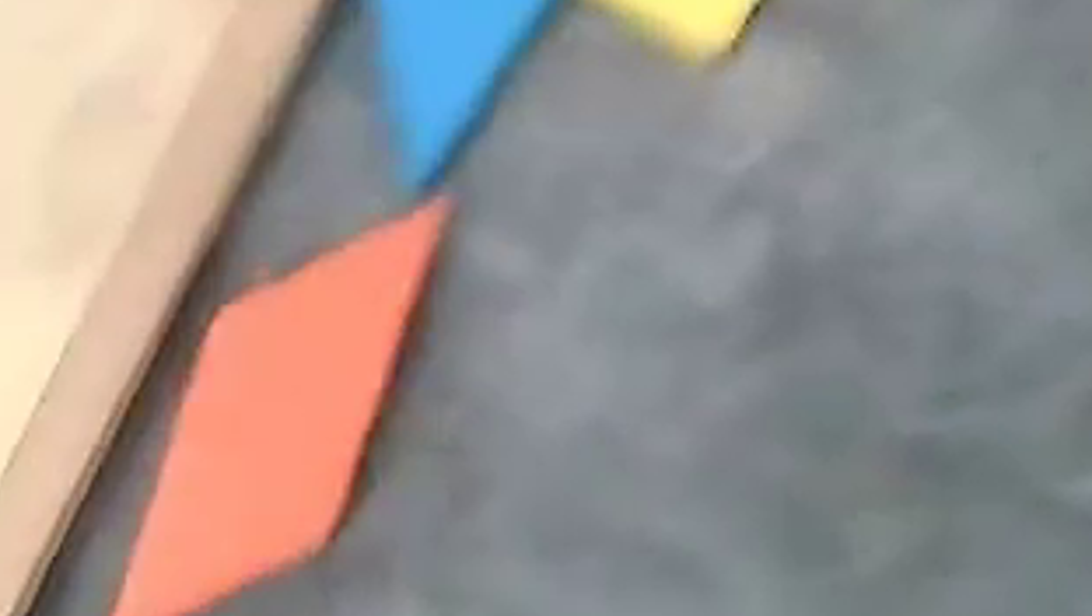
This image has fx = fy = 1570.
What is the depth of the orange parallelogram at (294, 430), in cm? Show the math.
Physical size ≈ 2.6 cm
Edges: (183, 390), (364, 456)
Size in the image = √((364 - 183)² + (456 - 390)²) = 193 px
Distance = focal length × physical size / size in the image = 1570 × 2.6 / 193 = 21.2 cm
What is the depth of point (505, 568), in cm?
22.8
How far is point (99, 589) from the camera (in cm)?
22.4
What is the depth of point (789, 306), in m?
0.231
